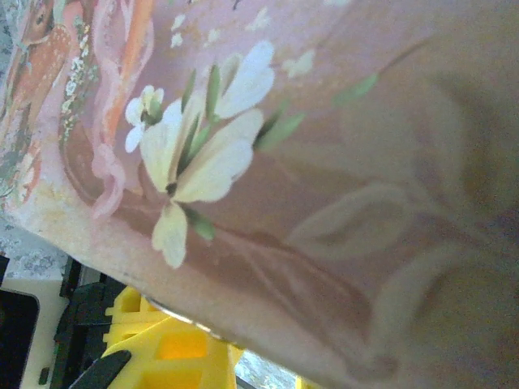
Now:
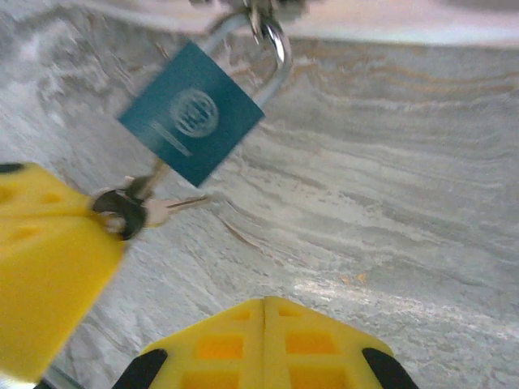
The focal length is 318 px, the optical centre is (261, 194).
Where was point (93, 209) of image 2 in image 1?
moved
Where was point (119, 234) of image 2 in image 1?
moved
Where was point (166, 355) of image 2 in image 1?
on the gripper
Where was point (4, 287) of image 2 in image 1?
moved
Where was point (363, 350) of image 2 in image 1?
on the gripper
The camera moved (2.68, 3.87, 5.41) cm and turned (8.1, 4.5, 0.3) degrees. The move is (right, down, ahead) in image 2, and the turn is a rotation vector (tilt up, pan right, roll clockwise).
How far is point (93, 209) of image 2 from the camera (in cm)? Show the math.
Same point in image 1: it moved, so can't triangulate
Depth by eye ≈ 7.4 cm
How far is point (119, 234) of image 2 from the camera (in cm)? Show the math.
Same point in image 1: it moved, so can't triangulate
Depth by eye ≈ 7.6 cm
